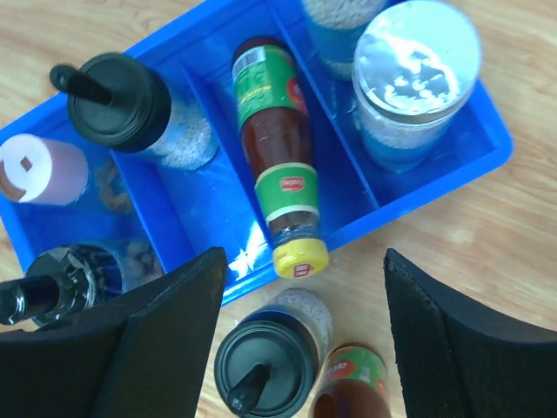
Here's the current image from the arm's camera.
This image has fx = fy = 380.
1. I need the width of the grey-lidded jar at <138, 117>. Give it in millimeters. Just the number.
58
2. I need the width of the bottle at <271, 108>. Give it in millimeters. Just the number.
43
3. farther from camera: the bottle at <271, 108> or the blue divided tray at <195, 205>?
blue divided tray
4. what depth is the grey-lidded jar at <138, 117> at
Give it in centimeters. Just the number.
23.8
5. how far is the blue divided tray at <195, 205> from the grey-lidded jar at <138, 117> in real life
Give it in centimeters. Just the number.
12.1
